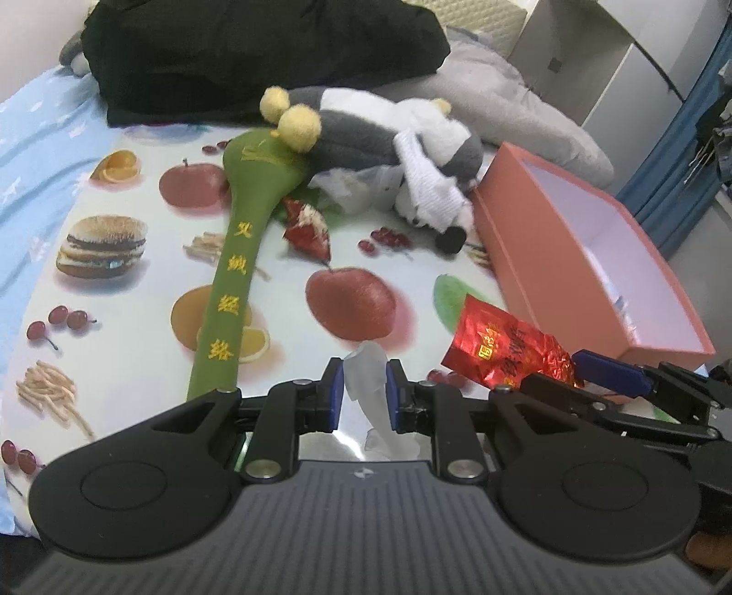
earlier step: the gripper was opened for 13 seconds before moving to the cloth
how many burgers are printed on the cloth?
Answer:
one
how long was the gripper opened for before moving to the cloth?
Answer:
13 seconds
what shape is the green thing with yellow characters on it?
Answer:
long and narrow, like a strip
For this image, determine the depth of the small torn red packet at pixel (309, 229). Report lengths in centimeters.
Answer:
31.5
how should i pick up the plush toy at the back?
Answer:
grip its soft body gently
